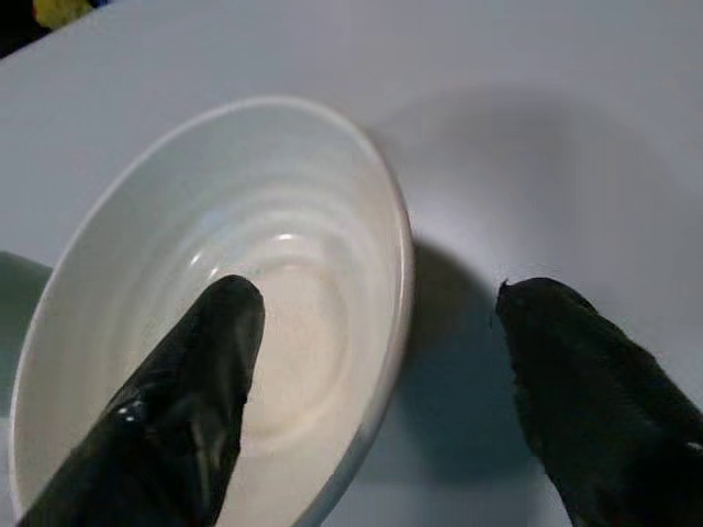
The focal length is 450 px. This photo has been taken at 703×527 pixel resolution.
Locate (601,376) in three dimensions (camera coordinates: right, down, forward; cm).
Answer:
(3.7, 1.8, 6.6)

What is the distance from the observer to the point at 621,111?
0.169 metres

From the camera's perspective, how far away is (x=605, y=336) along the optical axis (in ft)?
0.229

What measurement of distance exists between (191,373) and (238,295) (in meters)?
0.025

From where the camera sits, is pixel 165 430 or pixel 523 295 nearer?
pixel 165 430

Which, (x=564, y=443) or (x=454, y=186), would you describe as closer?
(x=564, y=443)

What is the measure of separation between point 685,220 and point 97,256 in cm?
21.6

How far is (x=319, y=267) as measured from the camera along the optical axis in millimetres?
174

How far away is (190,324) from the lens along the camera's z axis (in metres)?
0.077

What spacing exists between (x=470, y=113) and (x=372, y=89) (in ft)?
0.191

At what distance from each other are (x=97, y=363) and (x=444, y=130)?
177mm

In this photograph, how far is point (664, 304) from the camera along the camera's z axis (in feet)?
0.451

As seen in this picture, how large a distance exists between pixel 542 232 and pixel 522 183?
23 mm

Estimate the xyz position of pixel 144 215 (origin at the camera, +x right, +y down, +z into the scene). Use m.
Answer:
(-0.086, -0.018, 0.185)

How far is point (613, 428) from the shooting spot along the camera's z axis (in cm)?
6.4

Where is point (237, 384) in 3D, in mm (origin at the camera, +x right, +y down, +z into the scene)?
(-21, 23, 80)

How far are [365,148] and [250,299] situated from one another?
0.057 meters

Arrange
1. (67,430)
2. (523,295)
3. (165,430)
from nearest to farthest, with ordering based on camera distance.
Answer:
(165,430), (523,295), (67,430)

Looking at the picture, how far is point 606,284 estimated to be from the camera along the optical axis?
0.482 feet

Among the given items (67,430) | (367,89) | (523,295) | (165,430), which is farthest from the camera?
(367,89)

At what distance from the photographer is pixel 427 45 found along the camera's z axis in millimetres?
227

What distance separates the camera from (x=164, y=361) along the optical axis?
0.068 meters

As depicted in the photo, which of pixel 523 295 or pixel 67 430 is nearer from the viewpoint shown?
pixel 523 295
